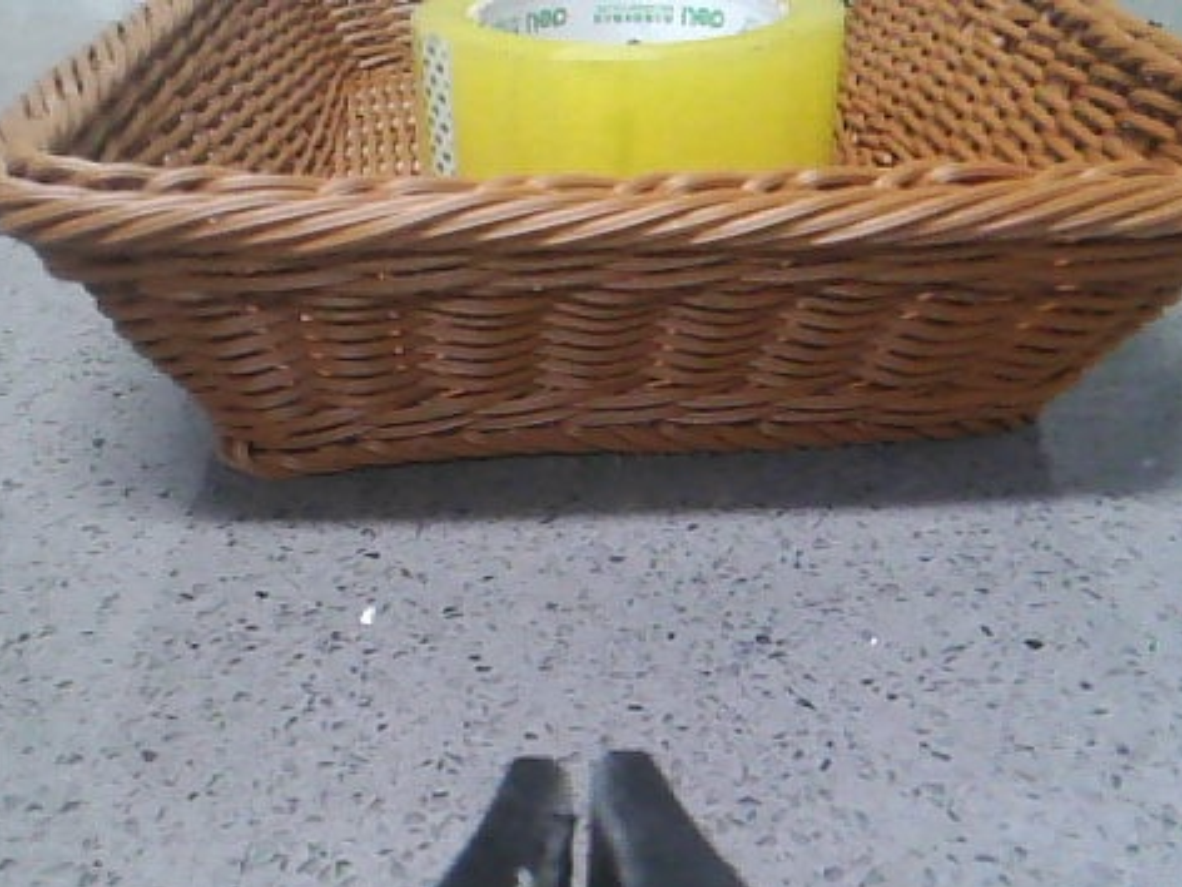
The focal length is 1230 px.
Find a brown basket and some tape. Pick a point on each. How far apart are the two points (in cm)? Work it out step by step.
Brown basket: at (454, 311), depth: about 21.5 cm
Tape: at (532, 86), depth: about 28.0 cm
Difference in the image plane: about 6.4 cm
Depth difference = 28.0 - 21.5 = 6.5 cm
Total distance = sqrt(difference in the image plane^2 + depth difference^2) = sqrt(6.4^2 + 6.5^2) = 9.1 cm
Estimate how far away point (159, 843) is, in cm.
17.6
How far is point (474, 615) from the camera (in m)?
0.218
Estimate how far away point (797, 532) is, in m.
0.238
